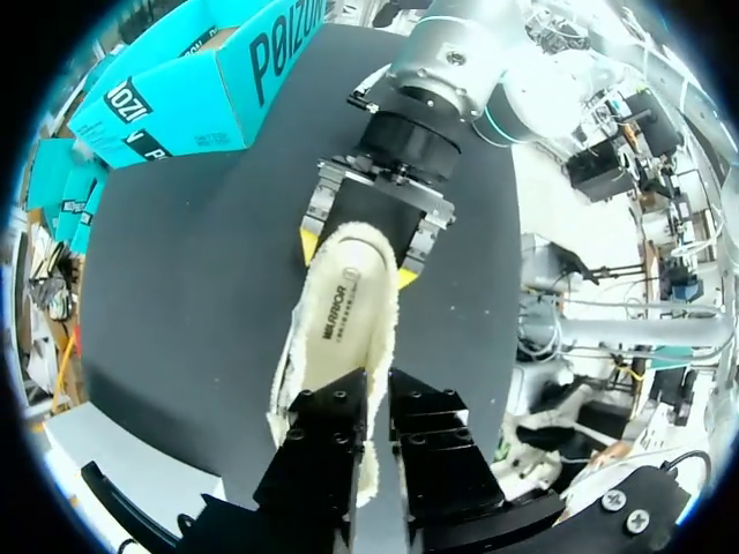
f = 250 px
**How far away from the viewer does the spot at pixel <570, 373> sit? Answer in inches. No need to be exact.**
About 35 inches from the camera.

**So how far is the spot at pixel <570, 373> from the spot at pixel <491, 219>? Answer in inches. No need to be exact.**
Estimated: 45 inches.

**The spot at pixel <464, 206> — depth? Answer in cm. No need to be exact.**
I'd say 30 centimetres.

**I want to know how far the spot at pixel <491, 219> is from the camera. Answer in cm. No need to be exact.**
Looks like 31 centimetres.

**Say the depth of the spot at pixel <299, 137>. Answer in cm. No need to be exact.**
Close to 25 centimetres.

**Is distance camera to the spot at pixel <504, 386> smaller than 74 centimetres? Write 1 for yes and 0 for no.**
1

